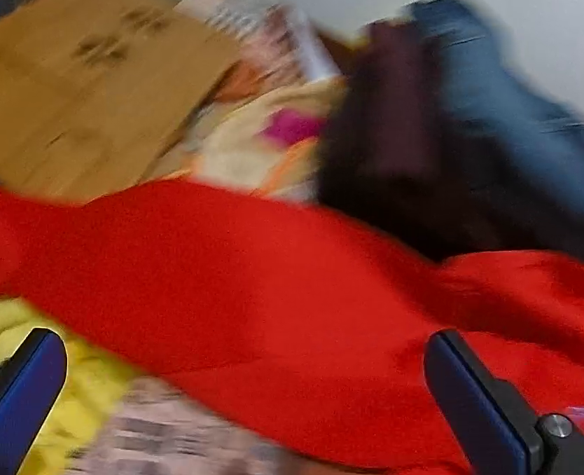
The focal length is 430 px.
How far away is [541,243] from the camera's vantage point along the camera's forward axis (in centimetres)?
30.0

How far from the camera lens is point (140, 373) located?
231 mm

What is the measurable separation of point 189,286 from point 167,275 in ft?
0.06

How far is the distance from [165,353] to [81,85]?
38.5cm

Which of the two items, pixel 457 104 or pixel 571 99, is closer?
pixel 457 104

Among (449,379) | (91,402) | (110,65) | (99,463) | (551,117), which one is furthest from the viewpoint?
(110,65)

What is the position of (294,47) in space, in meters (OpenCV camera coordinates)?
(0.012, -0.413, 0.875)

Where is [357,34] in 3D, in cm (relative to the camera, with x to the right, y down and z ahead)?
(24.5, -70.8, 138.9)

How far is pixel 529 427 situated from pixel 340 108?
398mm

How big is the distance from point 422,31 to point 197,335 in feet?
1.11

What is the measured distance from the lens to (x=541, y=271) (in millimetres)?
301

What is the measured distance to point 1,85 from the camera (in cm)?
39.7

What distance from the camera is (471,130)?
0.793 feet

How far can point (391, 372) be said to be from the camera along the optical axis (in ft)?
0.86

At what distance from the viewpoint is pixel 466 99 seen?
252 mm

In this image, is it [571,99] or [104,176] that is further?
[571,99]

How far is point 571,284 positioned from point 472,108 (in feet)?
0.63

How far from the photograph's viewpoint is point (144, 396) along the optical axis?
21.8cm

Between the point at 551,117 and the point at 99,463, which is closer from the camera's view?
the point at 99,463

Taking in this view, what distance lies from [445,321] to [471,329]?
2.7 cm

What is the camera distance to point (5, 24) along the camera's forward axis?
0.45 meters

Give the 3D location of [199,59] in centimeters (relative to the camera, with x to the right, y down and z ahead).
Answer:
(-13.7, -27.0, 60.5)

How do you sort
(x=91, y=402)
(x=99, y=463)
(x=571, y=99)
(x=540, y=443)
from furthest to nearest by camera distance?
(x=571, y=99) → (x=91, y=402) → (x=99, y=463) → (x=540, y=443)
